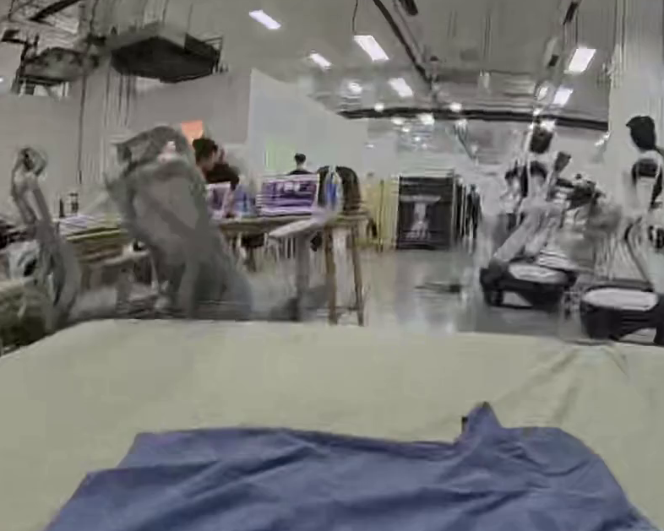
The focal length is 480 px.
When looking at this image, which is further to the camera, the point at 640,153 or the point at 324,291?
the point at 640,153

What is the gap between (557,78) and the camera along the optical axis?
22.711 feet

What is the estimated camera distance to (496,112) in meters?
7.504

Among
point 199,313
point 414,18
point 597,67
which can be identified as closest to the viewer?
point 199,313

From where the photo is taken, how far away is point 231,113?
7.433m

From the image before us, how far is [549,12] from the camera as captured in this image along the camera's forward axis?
664.2 cm

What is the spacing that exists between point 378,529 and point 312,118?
27.209 feet

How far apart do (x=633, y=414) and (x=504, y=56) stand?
7.971 m

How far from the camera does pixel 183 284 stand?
59.27 inches

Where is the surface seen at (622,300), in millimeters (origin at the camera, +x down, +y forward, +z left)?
(147, 2665, -1812)

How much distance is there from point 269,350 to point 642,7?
21.251 feet

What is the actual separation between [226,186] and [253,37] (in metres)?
6.073

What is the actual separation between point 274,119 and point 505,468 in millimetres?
7757

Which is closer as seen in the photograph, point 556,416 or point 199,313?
point 556,416

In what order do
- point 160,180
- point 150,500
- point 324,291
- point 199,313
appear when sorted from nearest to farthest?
point 150,500, point 160,180, point 199,313, point 324,291

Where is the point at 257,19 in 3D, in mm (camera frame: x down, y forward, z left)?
(-4081, 7583, 1444)

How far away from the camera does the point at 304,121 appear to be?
8.098 metres

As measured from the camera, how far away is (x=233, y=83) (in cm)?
739.7

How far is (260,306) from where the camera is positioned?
1.560 metres

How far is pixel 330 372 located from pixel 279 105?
744.8 cm

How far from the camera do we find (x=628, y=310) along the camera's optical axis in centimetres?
257.8

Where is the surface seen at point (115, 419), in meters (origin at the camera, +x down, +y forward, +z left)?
(0.219, 0.720, 0.362)

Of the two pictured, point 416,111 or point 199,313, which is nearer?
point 199,313
